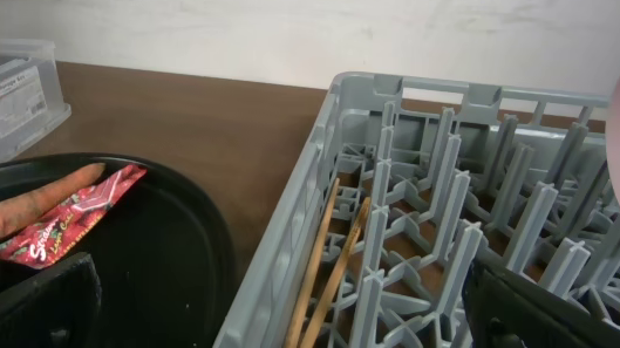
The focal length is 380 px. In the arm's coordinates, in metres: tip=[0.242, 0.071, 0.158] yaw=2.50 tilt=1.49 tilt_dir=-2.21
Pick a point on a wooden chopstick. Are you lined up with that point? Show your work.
Wooden chopstick: pixel (304, 299)
Going straight down, the gripper lands: below the picture
Offset right in the picture ≈ 0.017 m
Offset up in the picture ≈ 0.104 m
Picture right, in the arm's axes = (cos(yaw), sin(yaw)) = (cos(2.50), sin(2.50)) = (-0.801, 0.598)
Picture up, in the arm's axes = (-sin(yaw), cos(yaw)) = (-0.598, -0.801)
Move = offset right · picture right + offset up · picture up = 0.017 · (-0.801, 0.598) + 0.104 · (-0.598, -0.801) = (-0.076, -0.073) m
New position = tip + move = (0.242, 0.071) + (-0.076, -0.073) = (0.166, -0.002) m
Length of the move = √((-0.076)² + (-0.073)²) = 0.105 m
Lined up (within 0.02 m)? 0.105 ≥ 0.02, so no
